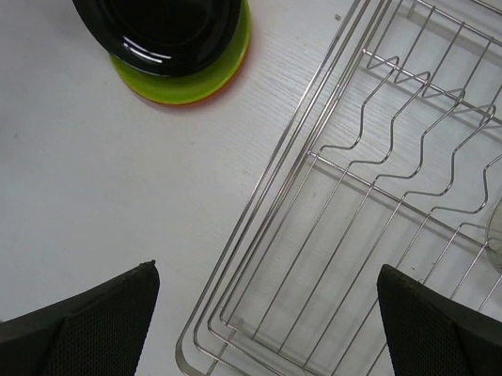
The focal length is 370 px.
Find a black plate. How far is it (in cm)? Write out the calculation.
Position in the image: (165, 38)
Edges: (95, 38), (230, 38)
Apparent size = 230 − 95 = 135 px
True size ≈ 12.7 cm
Distance from the camera = focal length × true size / apparent size = 370 × 12.7 / 135 = 34.8 cm
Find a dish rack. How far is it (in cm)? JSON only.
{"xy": [427, 105], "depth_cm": 36.6}
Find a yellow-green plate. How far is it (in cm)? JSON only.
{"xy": [193, 88], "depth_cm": 37.2}
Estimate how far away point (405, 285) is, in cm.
11.8
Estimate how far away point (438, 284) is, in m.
0.379
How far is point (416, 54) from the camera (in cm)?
36.3
